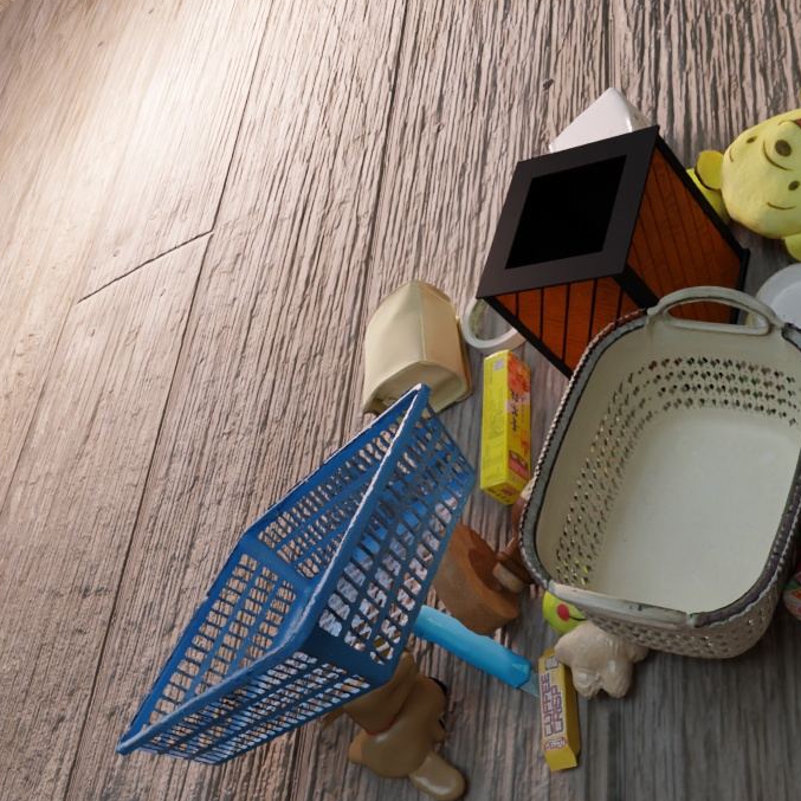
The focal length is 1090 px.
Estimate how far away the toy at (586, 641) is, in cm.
83.6
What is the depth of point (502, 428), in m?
0.990
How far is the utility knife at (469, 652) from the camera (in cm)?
91.5
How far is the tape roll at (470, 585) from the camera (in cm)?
90.1
